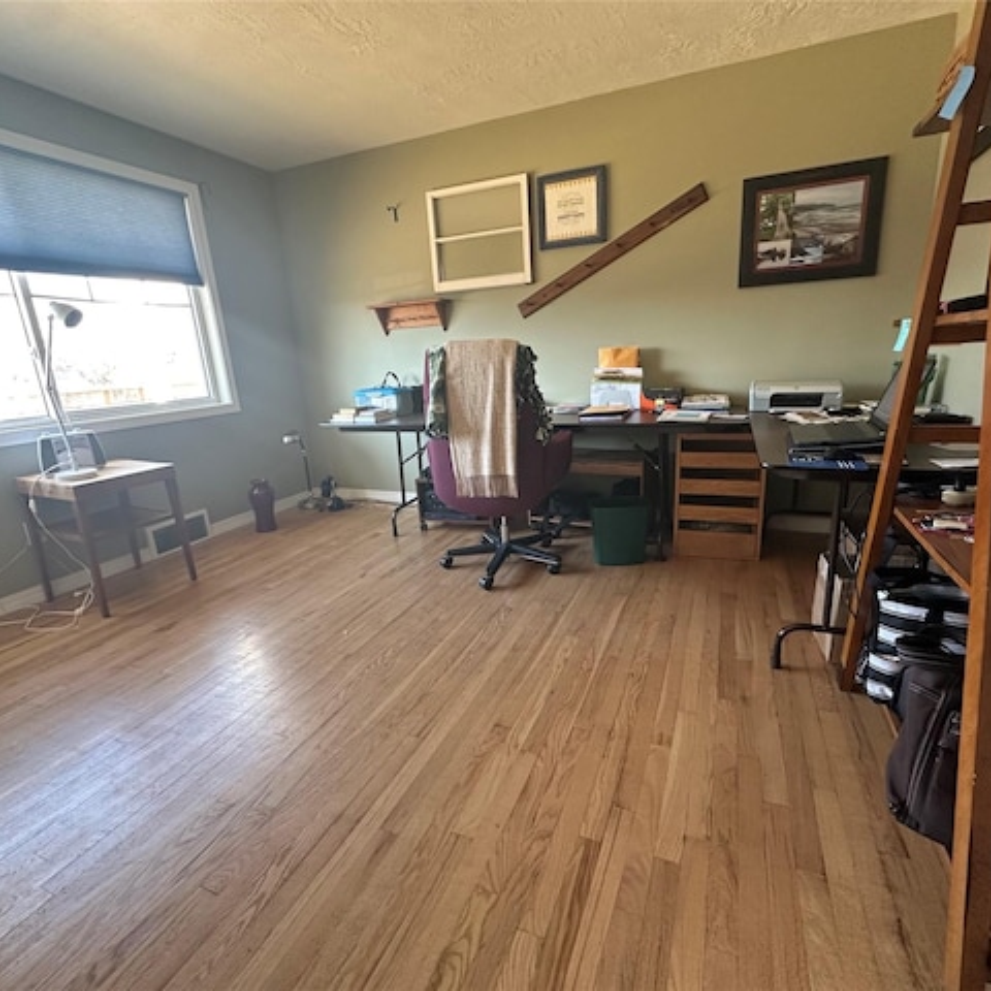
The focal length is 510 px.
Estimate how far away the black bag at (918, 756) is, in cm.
96.6
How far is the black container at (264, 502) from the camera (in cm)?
358.2
